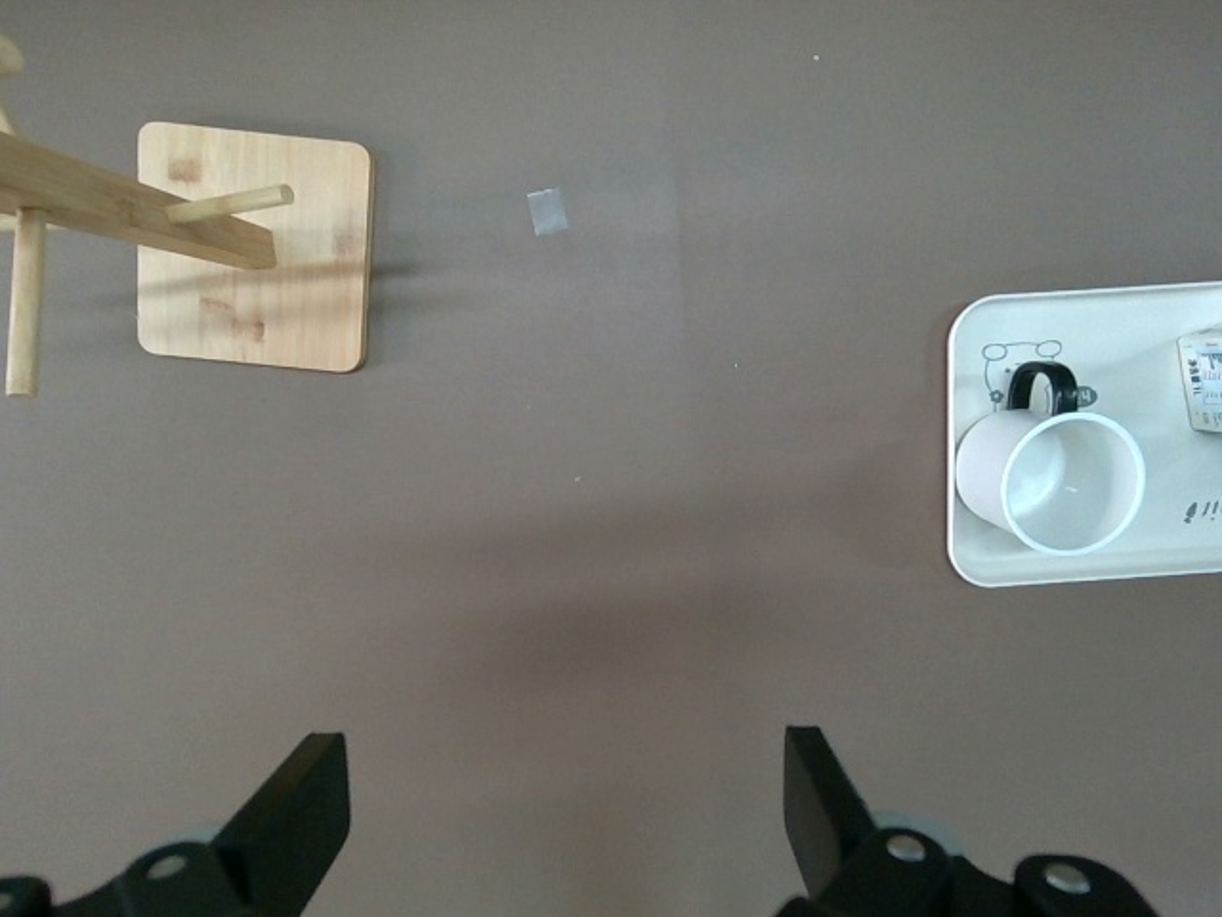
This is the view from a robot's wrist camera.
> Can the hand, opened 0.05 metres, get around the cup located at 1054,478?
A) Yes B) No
B
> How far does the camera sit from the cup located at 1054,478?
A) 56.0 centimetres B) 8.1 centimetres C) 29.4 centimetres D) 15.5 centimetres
A
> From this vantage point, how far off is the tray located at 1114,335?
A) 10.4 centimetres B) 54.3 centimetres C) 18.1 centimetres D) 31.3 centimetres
B
